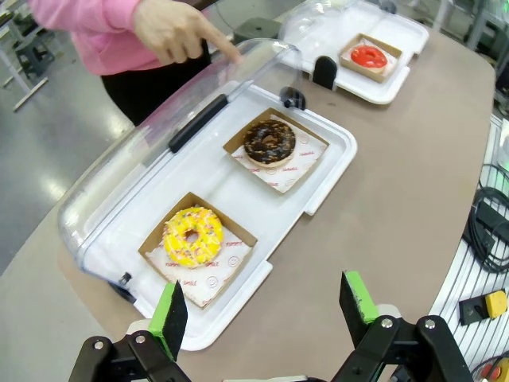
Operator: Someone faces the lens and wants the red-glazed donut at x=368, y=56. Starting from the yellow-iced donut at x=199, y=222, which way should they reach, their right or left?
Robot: left
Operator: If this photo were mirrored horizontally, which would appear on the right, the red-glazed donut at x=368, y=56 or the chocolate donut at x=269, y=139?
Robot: the chocolate donut
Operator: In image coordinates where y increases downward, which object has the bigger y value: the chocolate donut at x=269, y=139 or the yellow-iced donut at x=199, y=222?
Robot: the yellow-iced donut
